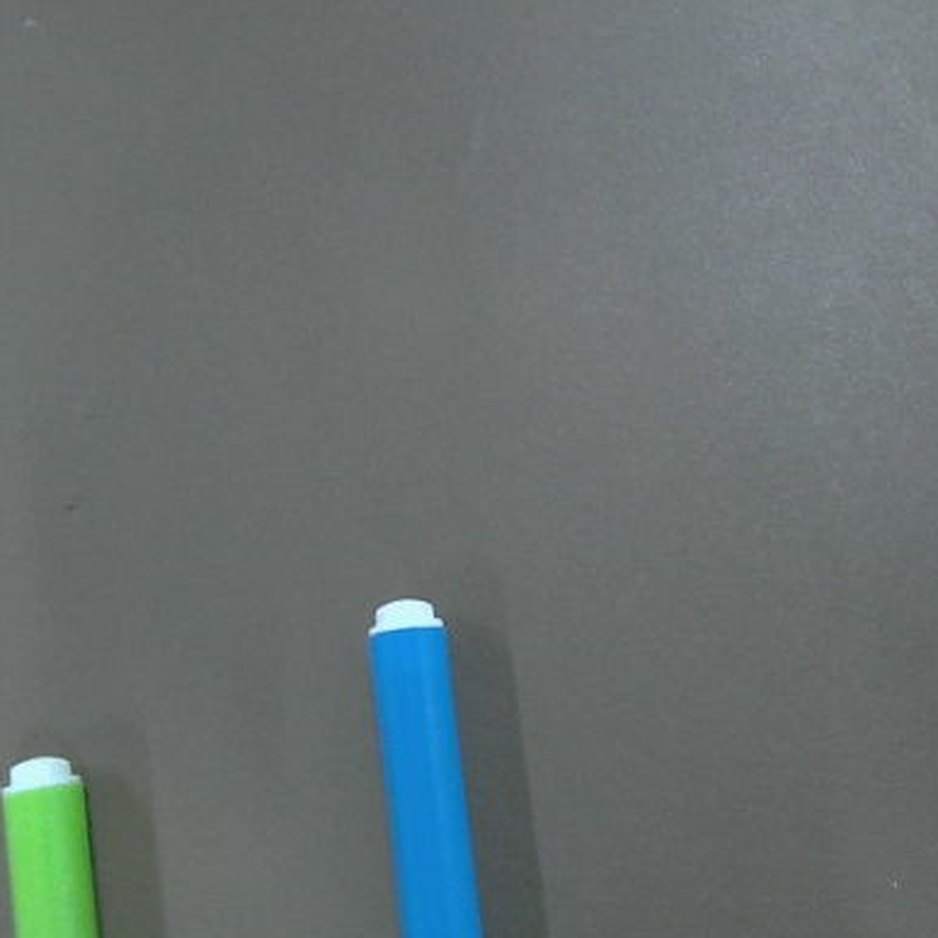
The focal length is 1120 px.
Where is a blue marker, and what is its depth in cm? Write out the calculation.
Position in the image: (418, 718)
Opposite edges: (390, 837), (470, 829)
Size in pixels = sqrt((470 - 390)^2 + (837 - 829)^2) = 80 px
Real size: about 1.5 cm
Depth = focal length * real size / size in pixels = 1120 * 1.5 / 80 = 21.0 cm
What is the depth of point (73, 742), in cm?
24.3
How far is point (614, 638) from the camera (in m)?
0.23
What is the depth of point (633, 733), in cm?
22.7
